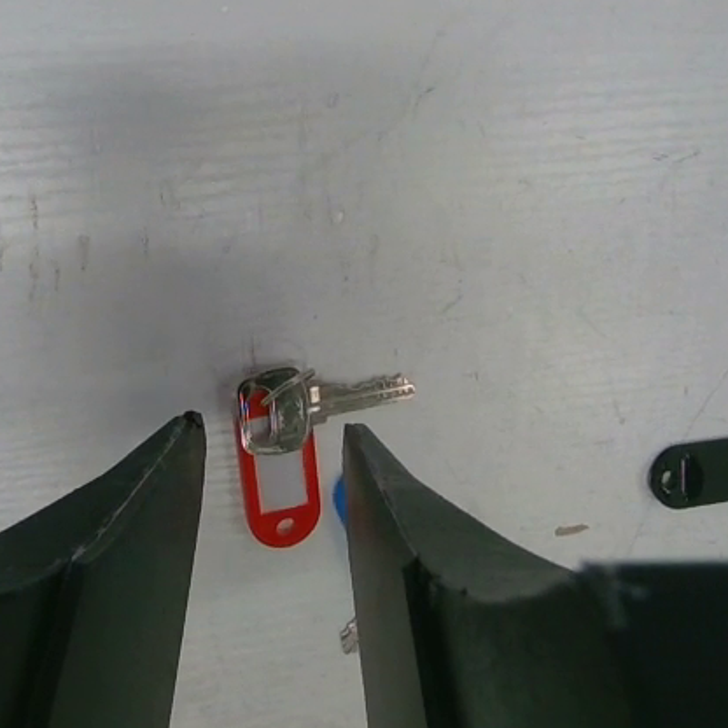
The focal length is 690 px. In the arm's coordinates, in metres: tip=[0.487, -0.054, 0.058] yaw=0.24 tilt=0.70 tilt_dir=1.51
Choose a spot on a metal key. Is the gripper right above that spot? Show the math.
Metal key: pixel (301, 401)
Going straight down, the gripper lands at: (241, 389)
Error right in the picture ≈ 0.017 m
Error up in the picture ≈ -0.004 m
Picture right, in the arm's axes = (cos(yaw), sin(yaw)) = (cos(0.24), sin(0.24)) = (0.971, 0.238)
Picture up, in the arm's axes = (-sin(yaw), cos(yaw)) = (-0.238, 0.971)
Move = error right · picture right + error up · picture up = 0.017 · (0.971, 0.238) + (-0.004) · (-0.238, 0.971) = (0.017, 0.000) m
New position = tip + move = (0.487, -0.054) + (0.017, 0.000) = (0.504, -0.054) m
Length of the move = √(0.017² + 0.000²) = 0.017 m
Lined up (within 0.02 m)? 0.017 < 0.02, so yes
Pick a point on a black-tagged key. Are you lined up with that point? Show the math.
Black-tagged key: pixel (709, 471)
Going straight down, the gripper lands at: (241, 389)
Error right in the picture ≈ 0.160 m
Error up in the picture ≈ -0.039 m
Picture right, in the arm's axes = (cos(yaw), sin(yaw)) = (cos(0.24), sin(0.24)) = (0.971, 0.238)
Picture up, in the arm's axes = (-sin(yaw), cos(yaw)) = (-0.238, 0.971)
Move = error right · picture right + error up · picture up = 0.160 · (0.971, 0.238) + (-0.039) · (-0.238, 0.971) = (0.165, 0.000) m
New position = tip + move = (0.487, -0.054) + (0.165, 0.000) = (0.652, -0.054) m
Length of the move = √(0.165² + 0.000²) = 0.165 m
Lined up (within 0.02 m)? 0.165 ≥ 0.02, so no
